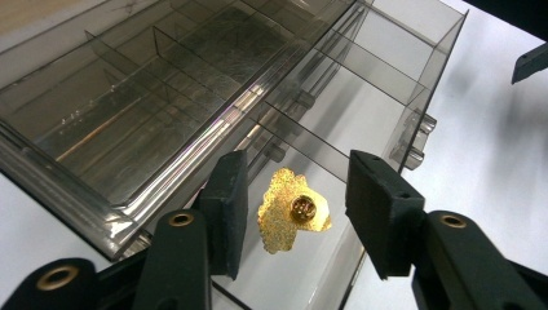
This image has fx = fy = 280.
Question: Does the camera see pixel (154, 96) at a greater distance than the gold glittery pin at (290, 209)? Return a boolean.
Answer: True

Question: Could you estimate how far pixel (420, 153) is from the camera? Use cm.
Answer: It's roughly 13.0 centimeters from the lens.

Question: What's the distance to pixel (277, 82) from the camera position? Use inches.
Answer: I'd say 4.7 inches.

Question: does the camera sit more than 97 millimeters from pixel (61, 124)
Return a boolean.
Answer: True

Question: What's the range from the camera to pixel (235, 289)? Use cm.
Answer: 16.8 centimeters or so.

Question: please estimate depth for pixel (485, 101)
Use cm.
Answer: The depth is 29.7 centimeters.

